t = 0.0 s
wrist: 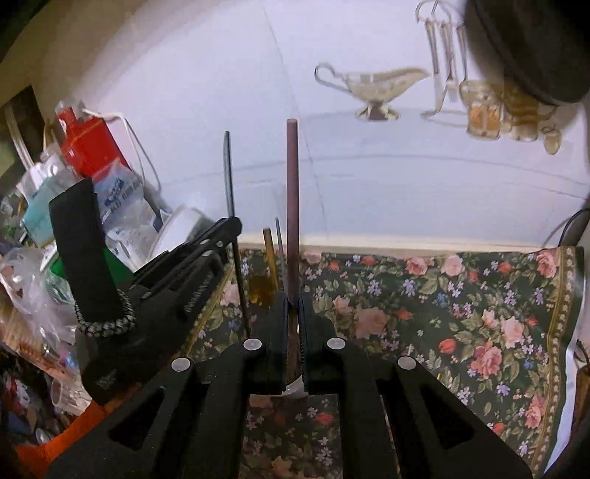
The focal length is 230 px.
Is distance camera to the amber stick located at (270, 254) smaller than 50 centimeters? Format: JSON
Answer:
{"estimate": true}
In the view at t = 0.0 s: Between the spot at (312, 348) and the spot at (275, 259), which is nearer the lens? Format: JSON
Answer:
{"estimate": "spot at (312, 348)"}
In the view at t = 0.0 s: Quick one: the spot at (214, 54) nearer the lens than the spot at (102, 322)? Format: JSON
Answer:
{"estimate": false}
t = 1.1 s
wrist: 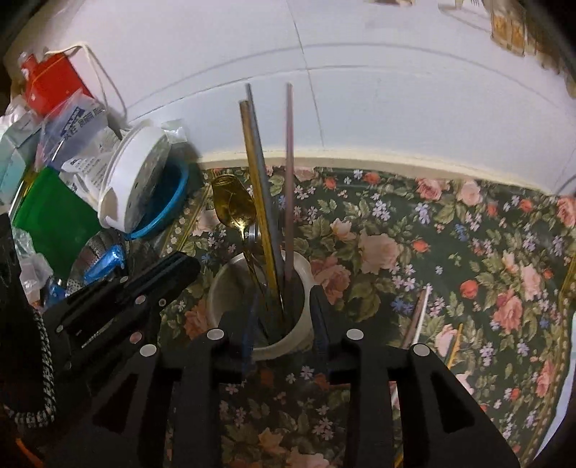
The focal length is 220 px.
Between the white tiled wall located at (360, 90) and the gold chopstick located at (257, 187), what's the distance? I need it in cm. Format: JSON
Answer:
{"estimate_cm": 18.4}
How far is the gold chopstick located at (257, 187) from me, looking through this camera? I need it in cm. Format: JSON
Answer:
{"estimate_cm": 14.9}
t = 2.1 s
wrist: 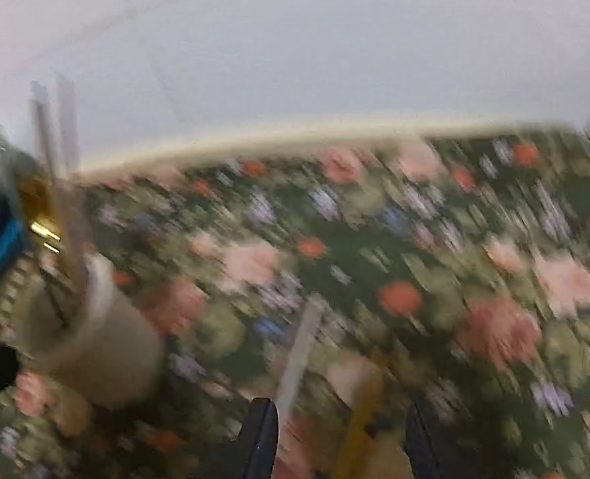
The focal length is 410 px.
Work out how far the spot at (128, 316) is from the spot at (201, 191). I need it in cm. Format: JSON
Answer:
{"estimate_cm": 19.1}
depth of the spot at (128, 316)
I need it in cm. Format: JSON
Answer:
{"estimate_cm": 27.8}
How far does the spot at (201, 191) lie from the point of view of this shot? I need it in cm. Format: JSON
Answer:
{"estimate_cm": 43.7}
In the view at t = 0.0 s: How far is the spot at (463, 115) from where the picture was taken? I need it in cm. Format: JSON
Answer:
{"estimate_cm": 17.9}
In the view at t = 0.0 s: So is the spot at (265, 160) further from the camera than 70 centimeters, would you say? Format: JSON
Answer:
{"estimate": false}
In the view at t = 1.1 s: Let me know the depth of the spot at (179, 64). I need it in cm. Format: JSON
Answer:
{"estimate_cm": 21.4}
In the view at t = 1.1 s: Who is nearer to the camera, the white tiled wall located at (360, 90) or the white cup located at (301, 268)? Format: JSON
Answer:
{"estimate": "white cup"}
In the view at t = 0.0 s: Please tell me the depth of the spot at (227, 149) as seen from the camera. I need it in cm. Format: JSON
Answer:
{"estimate_cm": 32.1}
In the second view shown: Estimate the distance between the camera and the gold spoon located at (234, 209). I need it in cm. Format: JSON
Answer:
{"estimate_cm": 16.5}
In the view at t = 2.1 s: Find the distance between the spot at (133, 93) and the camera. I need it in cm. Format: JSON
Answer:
{"estimate_cm": 39.0}
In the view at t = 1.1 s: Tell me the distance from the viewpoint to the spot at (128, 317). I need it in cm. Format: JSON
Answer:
{"estimate_cm": 8.9}
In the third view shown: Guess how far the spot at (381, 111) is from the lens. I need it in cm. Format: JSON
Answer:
{"estimate_cm": 36.8}
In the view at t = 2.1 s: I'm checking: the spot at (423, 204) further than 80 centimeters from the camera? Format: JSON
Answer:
{"estimate": false}
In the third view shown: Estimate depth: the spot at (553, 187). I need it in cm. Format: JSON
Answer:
{"estimate_cm": 29.2}
